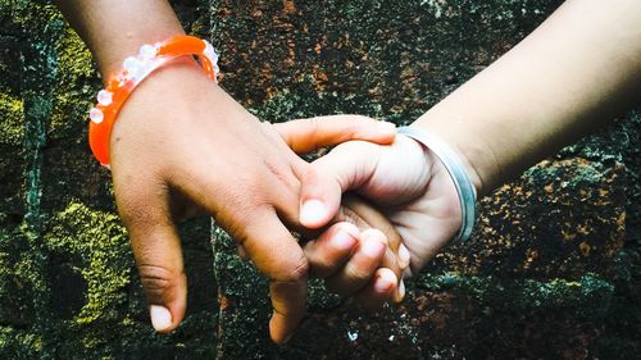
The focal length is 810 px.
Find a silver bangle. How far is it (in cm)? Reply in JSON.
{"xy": [454, 174], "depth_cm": 36.3}
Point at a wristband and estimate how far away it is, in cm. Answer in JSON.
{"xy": [135, 78], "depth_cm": 33.2}
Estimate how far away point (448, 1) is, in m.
0.39
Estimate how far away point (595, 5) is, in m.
0.36
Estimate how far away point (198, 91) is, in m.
0.34
